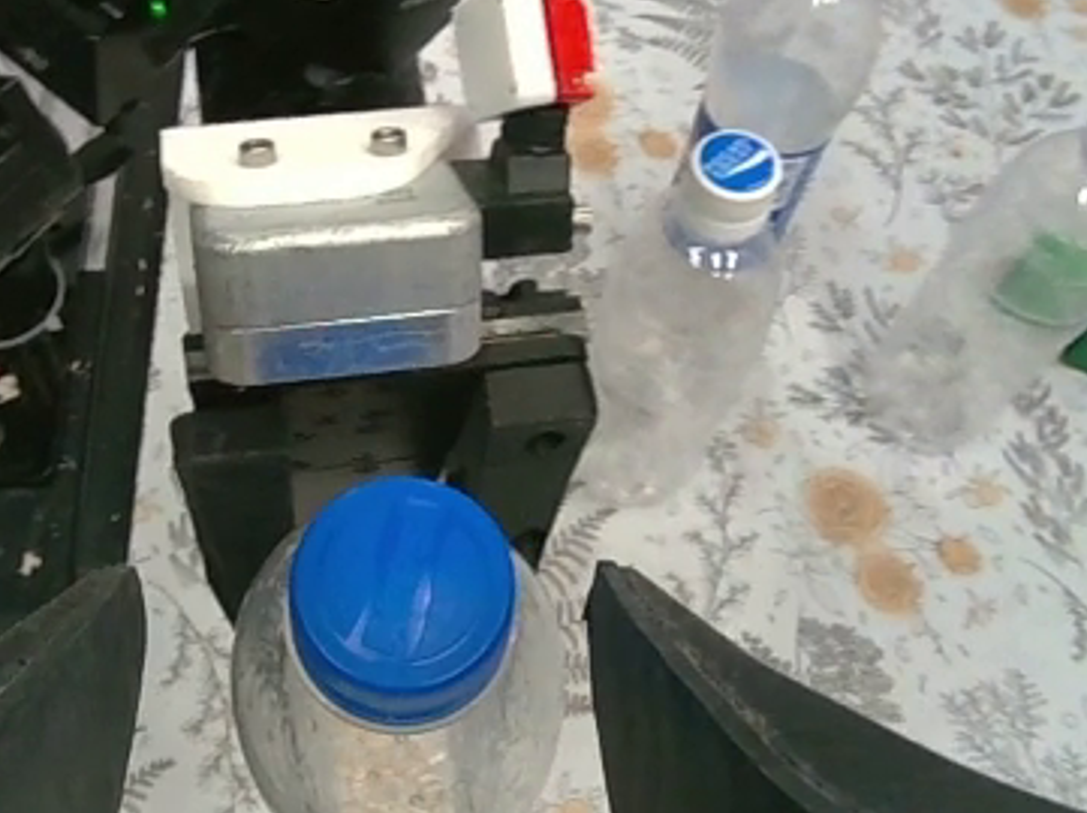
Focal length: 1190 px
Is it a mistake to try to cover the blue cap located at (408, 570) with a cloth cut exactly to the outline of the bottle located at (1070, 224)?
A. no
B. yes
=> A. no
For a vector drawn from the blue cap located at (408, 570) to the bottle located at (1070, 224) in image coordinates, does its horizontal component point right or left?
A. right
B. left
=> A. right
If the blue cap located at (408, 570) stays put and the bottle located at (1070, 224) is nudged so they separate, which way is the bottle located at (1070, 224) nudged, left or right, as the camera sees it?
A. left
B. right
=> B. right
The bottle located at (1070, 224) is smaller than the blue cap located at (408, 570) in real life: false or true?
A. true
B. false
=> B. false
